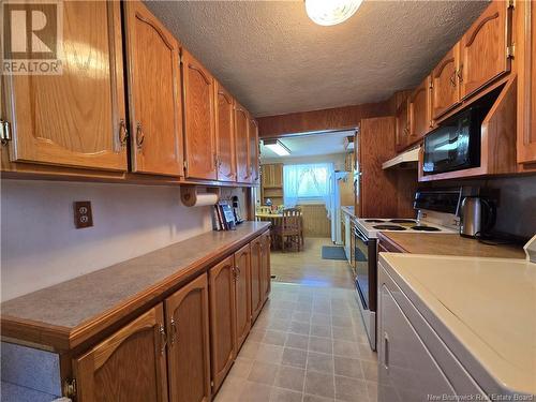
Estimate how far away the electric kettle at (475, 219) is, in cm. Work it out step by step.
Endpoints: (478, 196), (478, 237)
Actual span ≈ 26.2 cm
Span in pixels = 237 − 196 = 41 px
Focal length ≈ 220 px
Distance = focal length × actual span / span in pixels = 220 × 26.2 / 41 = 140.6 cm
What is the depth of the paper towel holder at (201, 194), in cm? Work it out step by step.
Endpoints: (180, 196), (219, 196)
Actual span ≈ 29.7 cm
Span in pixels = 219 − 180 = 39 px
Distance = focal length × actual span / span in pixels = 220 × 29.7 / 39 = 167.5 cm
